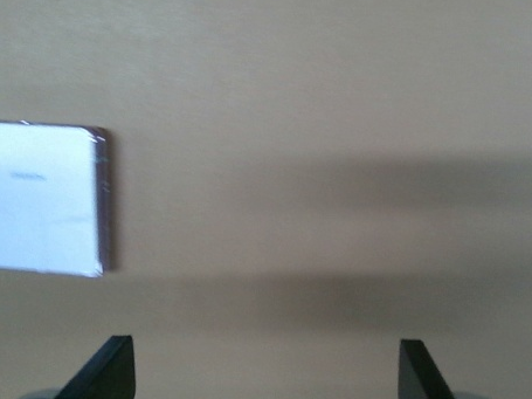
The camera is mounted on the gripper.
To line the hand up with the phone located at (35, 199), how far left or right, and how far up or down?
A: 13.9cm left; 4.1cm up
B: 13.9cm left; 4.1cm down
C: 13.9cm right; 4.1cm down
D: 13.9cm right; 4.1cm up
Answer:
A
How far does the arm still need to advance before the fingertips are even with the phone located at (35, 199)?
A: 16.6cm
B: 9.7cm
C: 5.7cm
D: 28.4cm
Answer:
B
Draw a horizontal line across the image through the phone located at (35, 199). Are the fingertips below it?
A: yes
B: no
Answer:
A
